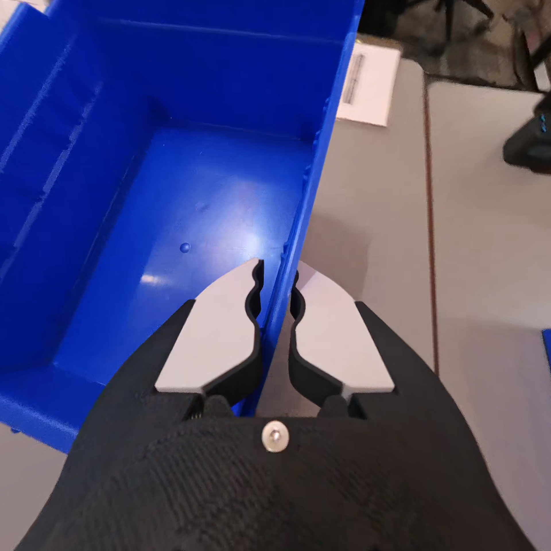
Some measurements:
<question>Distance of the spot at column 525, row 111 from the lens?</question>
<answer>393 millimeters</answer>
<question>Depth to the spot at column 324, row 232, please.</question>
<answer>295 millimeters</answer>
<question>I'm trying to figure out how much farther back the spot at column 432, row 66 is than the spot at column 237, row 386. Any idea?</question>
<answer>1347 millimeters</answer>
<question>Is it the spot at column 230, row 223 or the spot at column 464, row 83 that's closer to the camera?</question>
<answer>the spot at column 230, row 223</answer>
